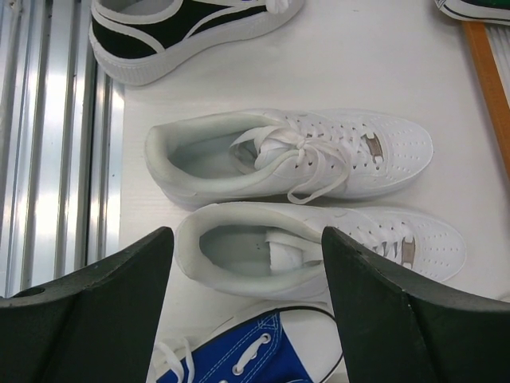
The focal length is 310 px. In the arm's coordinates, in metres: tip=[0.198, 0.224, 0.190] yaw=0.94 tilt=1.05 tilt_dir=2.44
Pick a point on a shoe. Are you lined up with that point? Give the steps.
Shoe: pixel (337, 153)
Going straight down, the gripper lands at: (229, 243)
Error right in the picture ≈ 0.081 m
Error up in the picture ≈ 0.070 m
Picture right, in the arm's axes = (cos(yaw), sin(yaw)) = (cos(0.94), sin(0.94)) = (0.590, 0.808)
Picture up, in the arm's axes = (-sin(yaw), cos(yaw)) = (-0.808, 0.590)
Move = error right × picture right + error up × picture up = 0.081 × (0.590, 0.808) + 0.070 × (-0.808, 0.590) = (-0.009, 0.107) m
Target = tip + move = (0.198, 0.224) + (-0.009, 0.107) = (0.189, 0.331) m
Length of the move = √((-0.009)² + 0.107²) = 0.107 m
Lined up (within 0.02 m)? 0.107 ≥ 0.02, so no
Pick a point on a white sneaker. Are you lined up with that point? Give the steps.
White sneaker: pixel (250, 249)
Going straight down, the gripper lands at: (229, 243)
Error right in the picture ≈ 0.020 m
Error up in the picture ≈ -0.005 m
Picture right, in the arm's axes = (cos(yaw), sin(yaw)) = (cos(0.94), sin(0.94)) = (0.590, 0.808)
Picture up, in the arm's axes = (-sin(yaw), cos(yaw)) = (-0.808, 0.590)
Move = error right × picture right + error up × picture up = 0.020 × (0.590, 0.808) + (-0.005) × (-0.808, 0.590) = (0.016, 0.013) m
Target = tip + move = (0.198, 0.224) + (0.016, 0.013) = (0.214, 0.237) m
Length of the move = √(0.016² + 0.013²) = 0.021 m
Lined up (within 0.02 m)? 0.021 ≥ 0.02, so no
